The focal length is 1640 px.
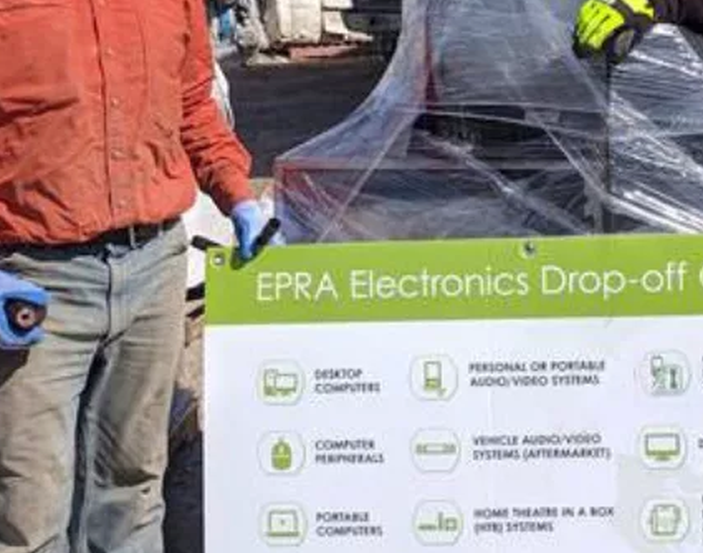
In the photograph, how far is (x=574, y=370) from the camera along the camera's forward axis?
3.26m

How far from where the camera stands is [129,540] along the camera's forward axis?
343cm

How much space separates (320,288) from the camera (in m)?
3.31

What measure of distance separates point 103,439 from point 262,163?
7.60 metres

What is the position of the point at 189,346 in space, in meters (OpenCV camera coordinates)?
(-0.60, 0.26, 6.19)

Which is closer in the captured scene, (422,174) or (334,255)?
(334,255)

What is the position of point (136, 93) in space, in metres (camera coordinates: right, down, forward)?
(-0.40, -0.34, 3.12)

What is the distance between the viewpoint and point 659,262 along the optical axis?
3.22 m

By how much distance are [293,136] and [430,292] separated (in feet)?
30.2

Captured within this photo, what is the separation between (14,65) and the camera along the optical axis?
298cm

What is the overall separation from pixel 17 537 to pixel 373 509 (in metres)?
0.70

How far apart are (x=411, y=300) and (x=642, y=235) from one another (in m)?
0.48

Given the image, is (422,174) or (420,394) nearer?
(420,394)

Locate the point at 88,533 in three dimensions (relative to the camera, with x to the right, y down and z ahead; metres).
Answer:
(-0.54, 0.53, 3.42)

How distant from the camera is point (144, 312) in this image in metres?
3.26

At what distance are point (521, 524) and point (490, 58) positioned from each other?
1.41 meters

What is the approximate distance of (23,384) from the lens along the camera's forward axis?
10.1ft

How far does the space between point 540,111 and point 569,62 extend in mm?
181

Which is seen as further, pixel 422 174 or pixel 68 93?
pixel 422 174

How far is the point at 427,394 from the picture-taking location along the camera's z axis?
10.8ft

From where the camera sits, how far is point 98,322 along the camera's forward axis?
10.3ft
